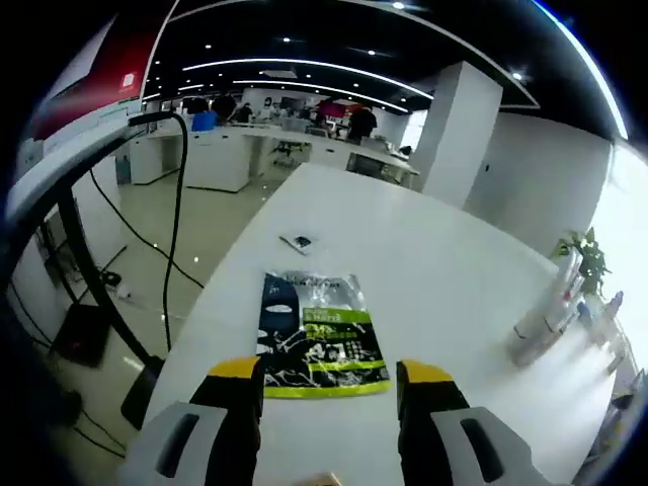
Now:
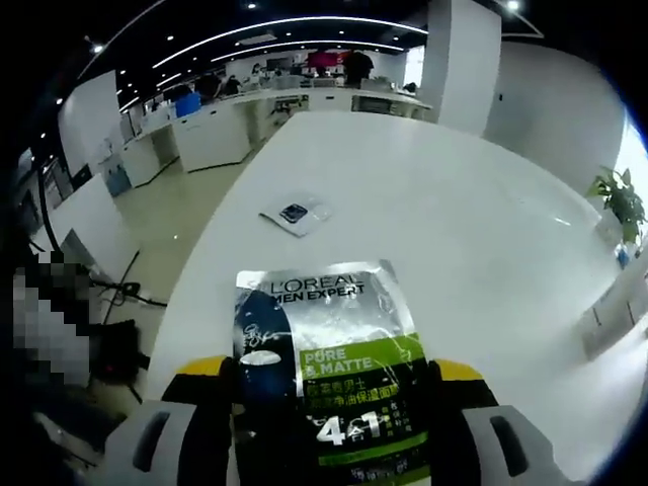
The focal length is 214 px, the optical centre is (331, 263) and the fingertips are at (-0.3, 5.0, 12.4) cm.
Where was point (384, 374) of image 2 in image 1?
[348, 326]
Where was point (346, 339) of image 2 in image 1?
[329, 307]
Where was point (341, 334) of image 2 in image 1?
[326, 304]
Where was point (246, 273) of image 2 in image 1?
[270, 268]
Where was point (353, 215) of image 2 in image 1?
[340, 249]
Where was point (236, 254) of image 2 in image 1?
[262, 258]
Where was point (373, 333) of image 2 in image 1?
[343, 306]
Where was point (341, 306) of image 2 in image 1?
[326, 291]
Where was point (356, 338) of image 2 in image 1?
[334, 307]
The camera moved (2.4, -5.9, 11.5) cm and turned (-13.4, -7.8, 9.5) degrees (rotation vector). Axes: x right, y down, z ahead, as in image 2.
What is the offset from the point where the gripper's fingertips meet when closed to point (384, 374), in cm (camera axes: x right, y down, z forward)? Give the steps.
Same point in image 1: (348, 326)
Lens distortion: too large to triangulate
Estimated depth ≈ 11.4 cm
Right of the camera ≈ 3.2 cm
Down from the camera ≈ 6.6 cm
Offset = (right, down, depth) - fingertips = (3.2, 6.6, 11.4) - (-0.3, 5.0, 12.4) = (3.5, 1.6, -1.0) cm
Would closing now pinch that exact spot? maybe
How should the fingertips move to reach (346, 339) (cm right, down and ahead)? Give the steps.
Same point in image 1: (329, 307)
Lens distortion: small
With the camera's turn undone = (329, 307) rotated by (13.4, 7.8, -9.5) degrees = (361, 254)
Parallax in y = 254 - 339 = -85 px
Pixels from centre = 254 - 263 = -9 px
Depth = (focal length × move down - pixels from centre × move ahead) / parallax = (214 × (-5.9) - (-9) × 11.5) / (-85) = (-1262.6 - (-103.5)) / (-85) = -1159.1 / (-85) = 13.6 cm
Right of the camera ≈ 1.0 cm
Down from the camera ≈ 5.0 cm
Offset = (right, down, depth) - fingertips = (1.0, 5.0, 13.6) - (-0.3, 5.0, 12.4) = (1.3, 0.0, 1.2) cm
Would closing now pinch that exact spot? maybe
